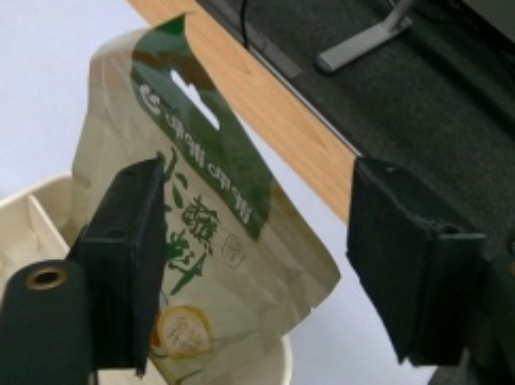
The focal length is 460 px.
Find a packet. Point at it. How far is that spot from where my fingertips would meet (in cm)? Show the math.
Where the fingertips would meet: pixel (255, 188), depth ≈ 11.2 cm
Packet: pixel (252, 271), depth ≈ 16.8 cm
Ahead = object depth - fingertip depth = 16.8 - 11.2 = 5.6 cm
Right of the fingertips ≈ 0.3 cm
Down from the fingertips ≈ 3.3 cm
Straight-line distance = sqrt(ahead^2 + right^2 + down^2) = sqrt(5.6^2 + 0.3^2 + 3.3^2) = 6.5 cm
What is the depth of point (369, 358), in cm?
29.3
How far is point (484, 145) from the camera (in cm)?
148.6
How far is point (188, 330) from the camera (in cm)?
19.1
